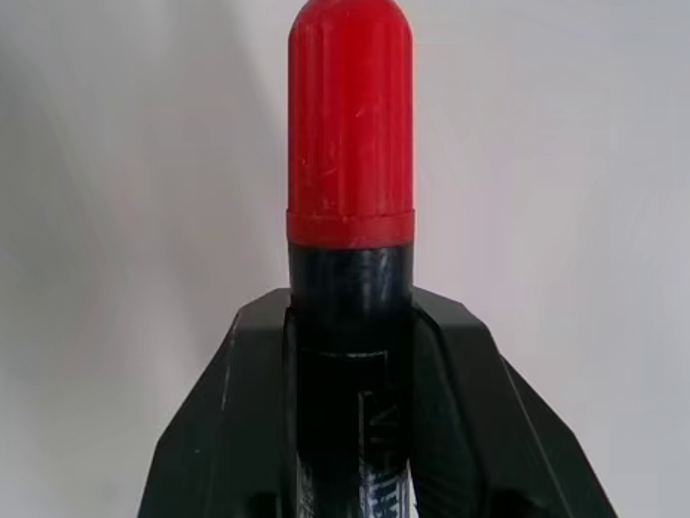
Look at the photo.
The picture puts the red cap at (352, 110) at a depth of 74mm.
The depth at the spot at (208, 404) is 65mm.
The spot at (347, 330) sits 79mm from the camera.
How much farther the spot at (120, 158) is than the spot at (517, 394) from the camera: 62mm.
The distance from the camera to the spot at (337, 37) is 73mm.
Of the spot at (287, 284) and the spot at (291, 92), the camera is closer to the spot at (291, 92).
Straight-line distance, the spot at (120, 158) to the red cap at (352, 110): 75mm.
